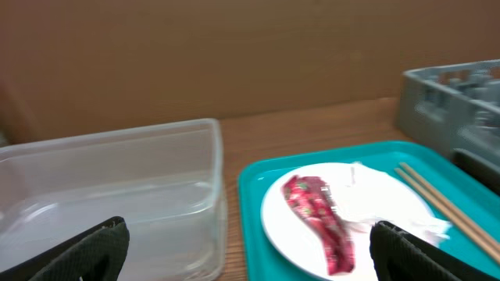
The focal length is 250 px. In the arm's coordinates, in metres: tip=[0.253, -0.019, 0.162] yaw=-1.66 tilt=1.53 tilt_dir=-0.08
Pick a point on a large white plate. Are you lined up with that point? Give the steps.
Large white plate: pixel (387, 197)
Spot straight below the gripper: below the picture
Error right in the picture ≈ 0.155 m
Error up in the picture ≈ 0.172 m
Picture right, in the arm's axes = (cos(yaw), sin(yaw)) = (cos(-1.66), sin(-1.66)) = (-0.089, -0.996)
Picture up, in the arm's axes = (-sin(yaw), cos(yaw)) = (0.996, -0.089)
Move = error right × picture right + error up × picture up = 0.155 × (-0.089, -0.996) + 0.172 × (0.996, -0.089) = (0.158, -0.170) m
Goal = tip + move = (0.253, -0.019) + (0.158, -0.170) = (0.411, -0.189) m
Distance to move = √(0.158² + (-0.170)²) = 0.232 m
Lined up (within 0.02 m)? 0.232 ≥ 0.02, so no
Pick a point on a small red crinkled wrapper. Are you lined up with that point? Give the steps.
Small red crinkled wrapper: pixel (308, 201)
Spot straight below the gripper: below the picture
Error right in the picture ≈ 0.058 m
Error up in the picture ≈ 0.171 m
Picture right, in the arm's axes = (cos(yaw), sin(yaw)) = (cos(-1.66), sin(-1.66)) = (-0.089, -0.996)
Picture up, in the arm's axes = (-sin(yaw), cos(yaw)) = (0.996, -0.089)
Move = error right × picture right + error up × picture up = 0.058 × (-0.089, -0.996) + 0.171 × (0.996, -0.089) = (0.165, -0.073) m
Goal = tip + move = (0.253, -0.019) + (0.165, -0.073) = (0.418, -0.092) m
Distance to move = √(0.165² + (-0.073)²) = 0.180 m
Lined up (within 0.02 m)? 0.180 ≥ 0.02, so no
